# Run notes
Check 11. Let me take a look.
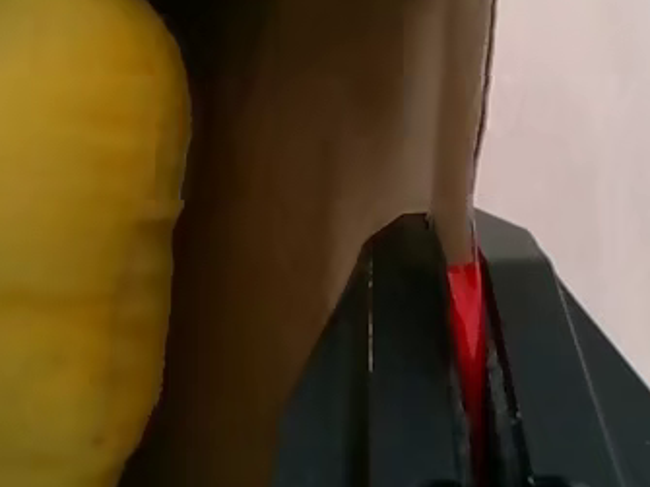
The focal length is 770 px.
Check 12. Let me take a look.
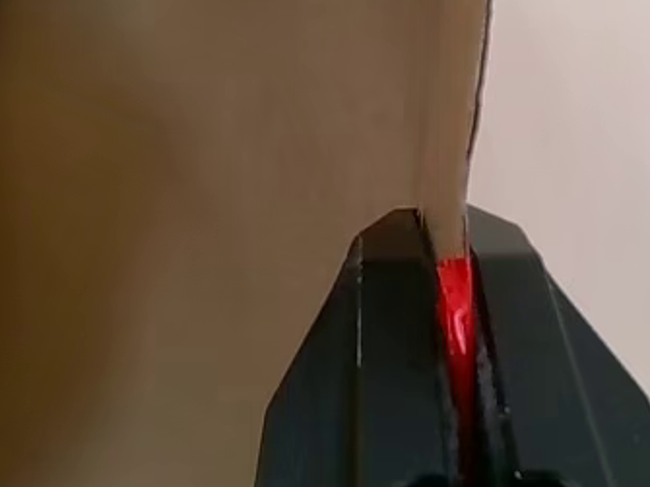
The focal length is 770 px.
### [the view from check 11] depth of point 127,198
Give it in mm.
105mm.

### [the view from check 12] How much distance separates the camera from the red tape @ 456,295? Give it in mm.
70mm.

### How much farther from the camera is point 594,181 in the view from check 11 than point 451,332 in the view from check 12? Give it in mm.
100mm.

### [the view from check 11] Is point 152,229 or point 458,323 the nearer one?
Point 458,323.

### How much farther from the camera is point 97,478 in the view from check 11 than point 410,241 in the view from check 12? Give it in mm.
33mm.

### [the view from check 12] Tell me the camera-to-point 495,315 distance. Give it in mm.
67mm.

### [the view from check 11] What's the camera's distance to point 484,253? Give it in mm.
73mm.

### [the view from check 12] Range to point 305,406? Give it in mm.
63mm.

